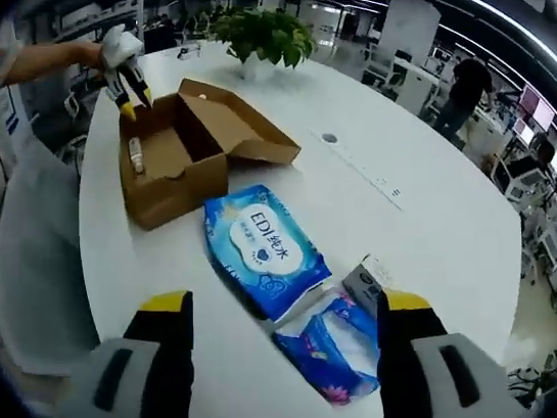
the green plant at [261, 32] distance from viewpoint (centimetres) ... 53
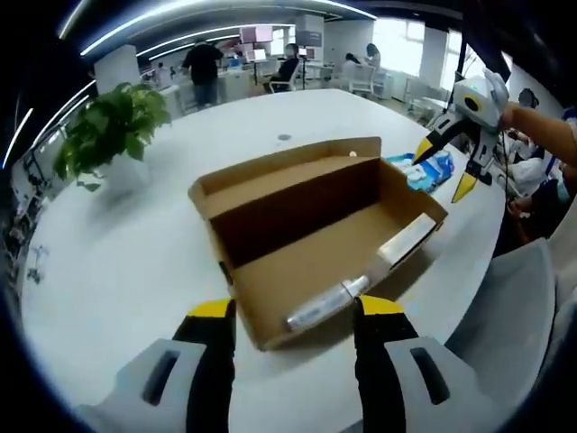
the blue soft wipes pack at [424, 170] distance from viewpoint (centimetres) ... 37
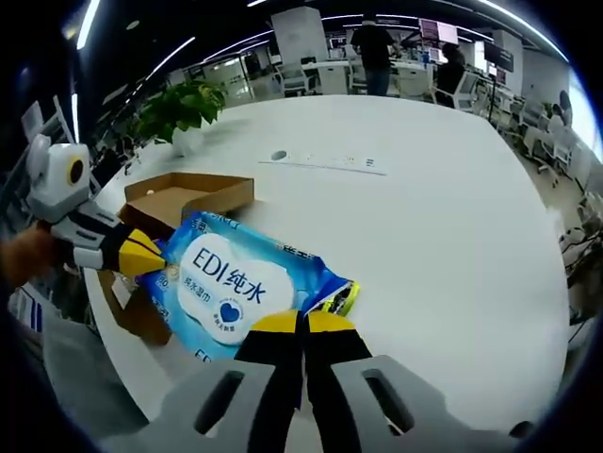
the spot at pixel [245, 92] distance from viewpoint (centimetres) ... 445
